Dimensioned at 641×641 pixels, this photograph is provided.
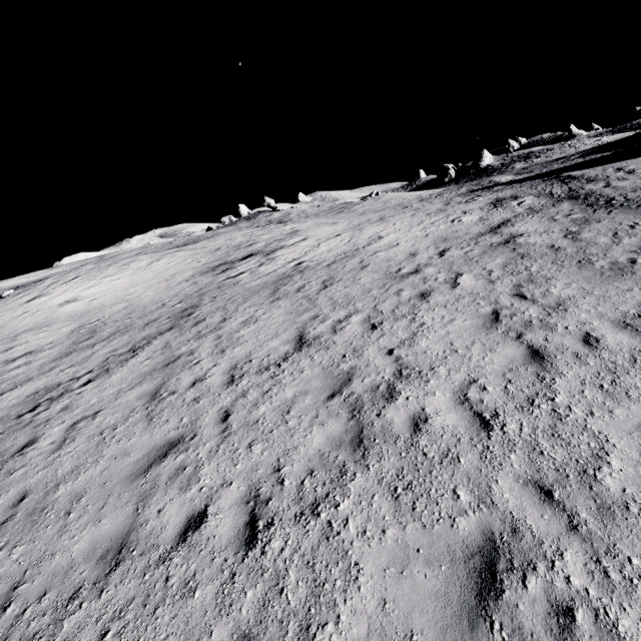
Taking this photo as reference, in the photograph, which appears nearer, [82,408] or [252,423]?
[252,423]

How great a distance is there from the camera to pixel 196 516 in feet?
16.9

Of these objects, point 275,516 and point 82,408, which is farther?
point 82,408

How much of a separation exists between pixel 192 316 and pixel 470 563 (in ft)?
38.7

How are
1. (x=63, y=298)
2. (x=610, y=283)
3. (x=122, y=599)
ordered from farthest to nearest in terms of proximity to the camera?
(x=63, y=298), (x=610, y=283), (x=122, y=599)

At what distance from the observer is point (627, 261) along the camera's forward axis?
29.9 ft

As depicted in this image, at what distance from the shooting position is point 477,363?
6.85 m

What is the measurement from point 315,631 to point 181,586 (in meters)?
1.94

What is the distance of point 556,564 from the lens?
3629mm

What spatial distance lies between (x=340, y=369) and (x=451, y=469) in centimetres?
341

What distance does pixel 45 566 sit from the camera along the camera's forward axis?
4.96 metres

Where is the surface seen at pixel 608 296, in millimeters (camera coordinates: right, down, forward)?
(7068, -578, 7867)

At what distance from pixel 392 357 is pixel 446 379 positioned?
1.42 meters

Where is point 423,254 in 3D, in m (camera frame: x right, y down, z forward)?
(4.32, -2.76, 13.49)

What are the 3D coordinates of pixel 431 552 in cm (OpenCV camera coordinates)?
(138, 289, 400)

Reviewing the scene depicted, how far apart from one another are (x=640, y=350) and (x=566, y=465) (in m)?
3.41

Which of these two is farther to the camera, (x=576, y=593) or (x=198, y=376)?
(x=198, y=376)

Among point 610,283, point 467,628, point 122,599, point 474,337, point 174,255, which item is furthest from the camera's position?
point 174,255

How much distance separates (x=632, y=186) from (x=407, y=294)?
1425 cm

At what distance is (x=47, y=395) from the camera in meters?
9.83

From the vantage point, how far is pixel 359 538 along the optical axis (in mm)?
4328

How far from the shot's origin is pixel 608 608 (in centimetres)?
323

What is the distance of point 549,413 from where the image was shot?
5375 millimetres
